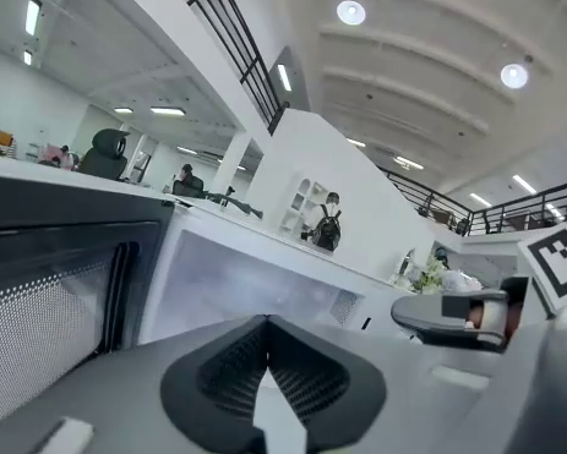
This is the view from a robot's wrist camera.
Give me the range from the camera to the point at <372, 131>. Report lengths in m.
I'd say 4.673 meters.
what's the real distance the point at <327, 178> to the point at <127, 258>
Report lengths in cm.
Roughly 320.4 centimeters in a straight line.
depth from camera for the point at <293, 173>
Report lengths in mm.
It's roughly 3177 millimeters from the lens.
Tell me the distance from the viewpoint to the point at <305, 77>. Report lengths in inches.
Approximately 142.8 inches.
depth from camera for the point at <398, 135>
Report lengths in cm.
433.2 centimeters.
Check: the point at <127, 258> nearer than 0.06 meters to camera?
no
